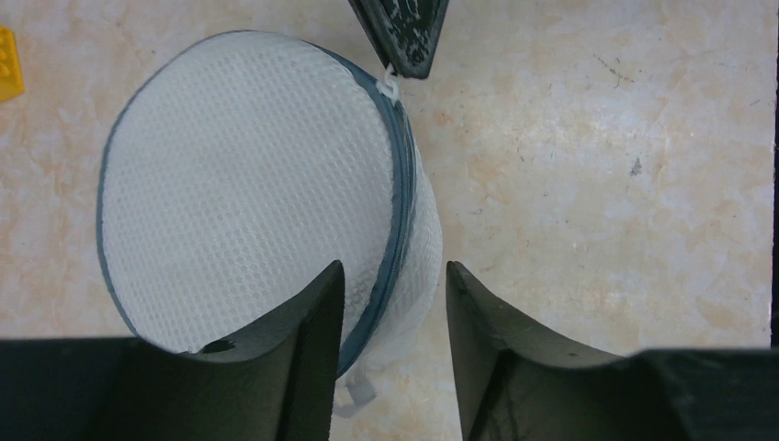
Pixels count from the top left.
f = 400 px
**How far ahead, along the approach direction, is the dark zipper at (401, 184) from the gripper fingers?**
0.025 m

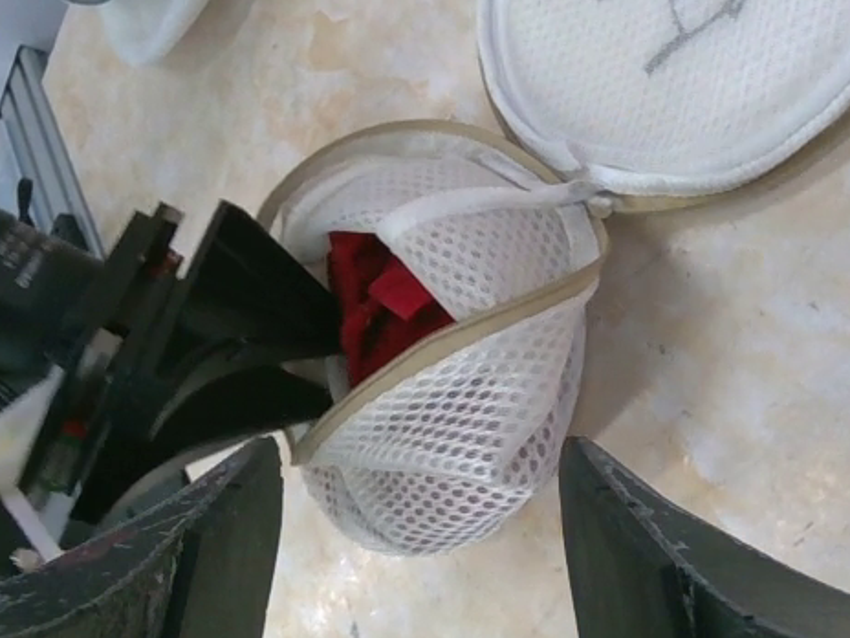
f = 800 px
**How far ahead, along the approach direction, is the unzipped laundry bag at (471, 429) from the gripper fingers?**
0.046 m

